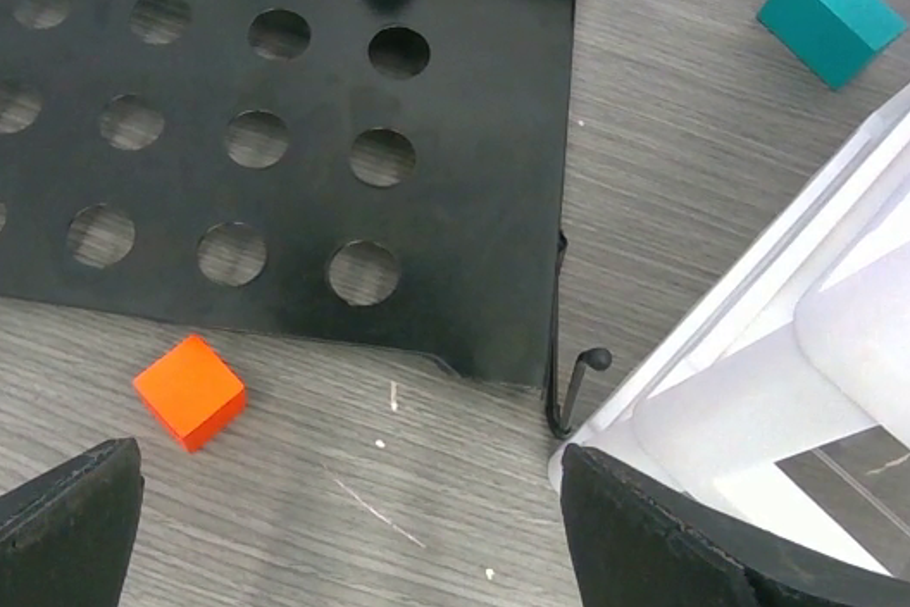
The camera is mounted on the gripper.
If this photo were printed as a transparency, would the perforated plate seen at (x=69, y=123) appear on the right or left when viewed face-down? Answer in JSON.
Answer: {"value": "right"}
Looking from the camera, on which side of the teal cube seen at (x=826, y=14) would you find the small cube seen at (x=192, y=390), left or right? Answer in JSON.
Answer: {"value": "left"}
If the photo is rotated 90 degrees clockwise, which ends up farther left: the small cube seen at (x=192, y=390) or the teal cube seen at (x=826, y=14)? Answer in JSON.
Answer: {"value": "the small cube"}
